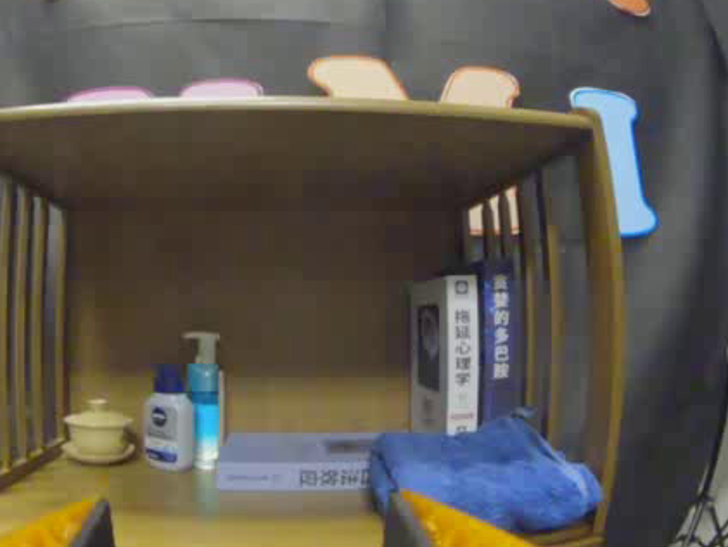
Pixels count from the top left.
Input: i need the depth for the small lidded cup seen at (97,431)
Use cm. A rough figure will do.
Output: 56 cm
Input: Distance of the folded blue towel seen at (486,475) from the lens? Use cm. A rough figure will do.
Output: 42 cm
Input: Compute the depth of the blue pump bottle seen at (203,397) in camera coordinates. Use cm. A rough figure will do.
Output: 61 cm
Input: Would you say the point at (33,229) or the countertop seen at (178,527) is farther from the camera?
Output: the point at (33,229)
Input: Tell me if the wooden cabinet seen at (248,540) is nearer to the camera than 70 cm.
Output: yes
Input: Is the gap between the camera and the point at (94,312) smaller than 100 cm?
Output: yes
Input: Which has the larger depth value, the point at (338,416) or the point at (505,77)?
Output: the point at (505,77)
